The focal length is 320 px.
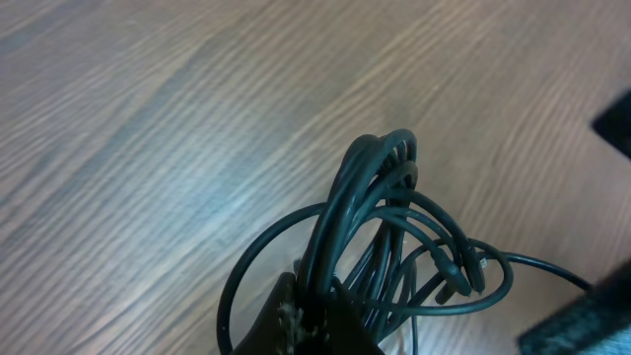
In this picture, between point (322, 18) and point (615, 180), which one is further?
point (615, 180)

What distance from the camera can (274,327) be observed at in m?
0.06

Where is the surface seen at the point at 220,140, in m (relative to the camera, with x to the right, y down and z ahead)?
(-0.083, -0.032, 0.275)

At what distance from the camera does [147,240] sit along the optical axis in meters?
0.24

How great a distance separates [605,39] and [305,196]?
19.26 inches

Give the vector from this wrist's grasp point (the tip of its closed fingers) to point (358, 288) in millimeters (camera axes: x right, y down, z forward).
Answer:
(19, 14, 43)

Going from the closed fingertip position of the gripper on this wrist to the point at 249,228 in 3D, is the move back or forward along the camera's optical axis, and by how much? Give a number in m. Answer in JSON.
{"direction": "forward", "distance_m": 0.169}

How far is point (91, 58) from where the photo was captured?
10.44 inches

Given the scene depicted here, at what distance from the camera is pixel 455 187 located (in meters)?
0.32

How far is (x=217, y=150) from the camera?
273mm

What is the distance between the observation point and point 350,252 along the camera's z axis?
28.1cm

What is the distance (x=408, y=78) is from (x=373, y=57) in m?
0.04

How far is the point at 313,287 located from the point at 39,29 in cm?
32.4

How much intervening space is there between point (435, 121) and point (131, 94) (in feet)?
0.95

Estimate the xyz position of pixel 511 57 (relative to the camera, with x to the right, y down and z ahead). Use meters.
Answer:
(0.238, -0.147, 0.388)

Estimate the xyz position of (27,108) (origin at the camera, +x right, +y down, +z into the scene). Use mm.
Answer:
(-223, -53, 244)

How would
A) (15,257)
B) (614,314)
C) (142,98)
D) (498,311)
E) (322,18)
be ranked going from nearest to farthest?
(614,314) < (15,257) < (142,98) < (498,311) < (322,18)

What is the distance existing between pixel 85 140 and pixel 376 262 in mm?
244

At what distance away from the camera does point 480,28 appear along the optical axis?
1.271ft

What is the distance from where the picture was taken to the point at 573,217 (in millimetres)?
352

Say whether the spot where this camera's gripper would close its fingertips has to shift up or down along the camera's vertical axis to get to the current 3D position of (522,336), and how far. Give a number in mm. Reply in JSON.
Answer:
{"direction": "down", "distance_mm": 30}

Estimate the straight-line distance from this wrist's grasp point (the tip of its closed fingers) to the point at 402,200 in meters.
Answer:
0.05

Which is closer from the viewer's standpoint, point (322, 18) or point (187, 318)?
point (187, 318)

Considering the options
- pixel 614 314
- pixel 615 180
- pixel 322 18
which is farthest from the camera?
pixel 615 180

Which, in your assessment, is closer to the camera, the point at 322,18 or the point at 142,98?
the point at 142,98

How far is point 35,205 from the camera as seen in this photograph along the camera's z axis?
0.756 feet

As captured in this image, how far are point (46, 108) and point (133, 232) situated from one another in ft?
0.39
